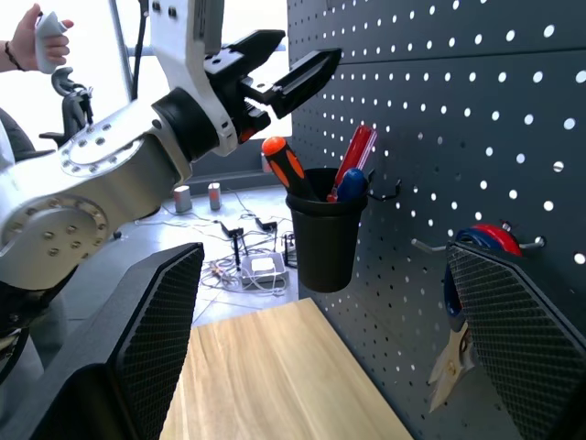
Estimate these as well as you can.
Q: How much jaw opening does the black-and-orange screwdriver require?
A: Around 2 cm across.
